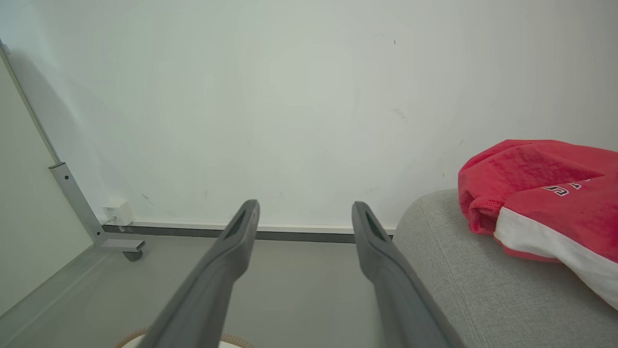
- Checking: how far is the seat at <458, 281> from my camera right now (inches)? Just the number.
= 10.6
- Report the depth value at the red clothing at <540, 193>. Report lengths in inches. Just the number.
= 9.3
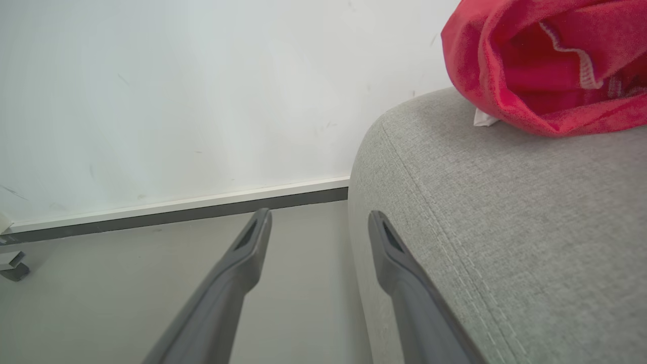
- Checking: how far is the spot at <62, 177> from my camera right now (inches)? Just the number.
= 22.9
- Report the depth value at the skirting board at <202, 207>. Report lengths in inches. Just the number.
= 26.0
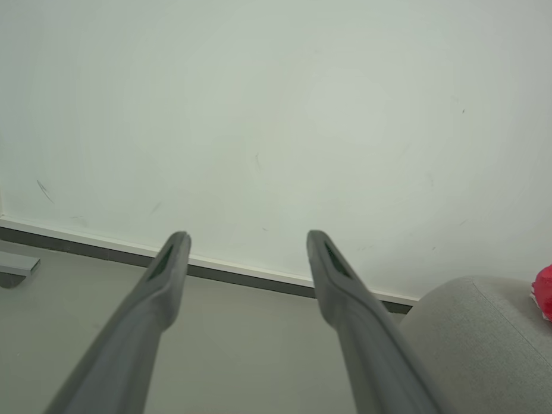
- Checking: how far is the spot at <118, 73> from my camera right now (inches)? Just the number.
= 21.4
- Report the depth value at the spot at <526, 292>. Report lengths in inches. Just the number.
= 22.2
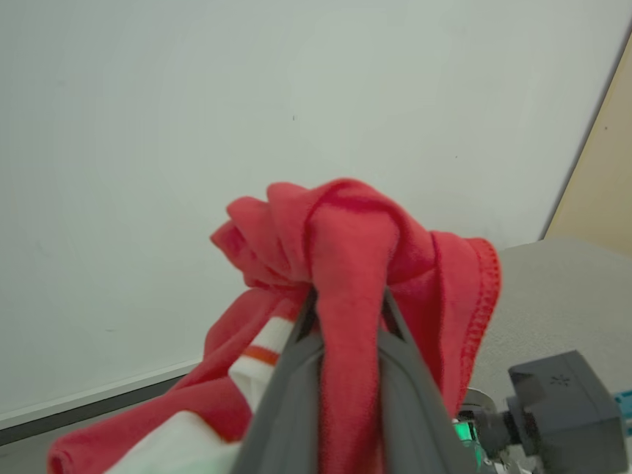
- Checking: how far is the fabric at <340, 230> from my camera right now (inches)? Just the number.
= 3.6
- Report the depth value at the spot at <569, 299>. Report lengths in inches. Just the number.
= 27.2
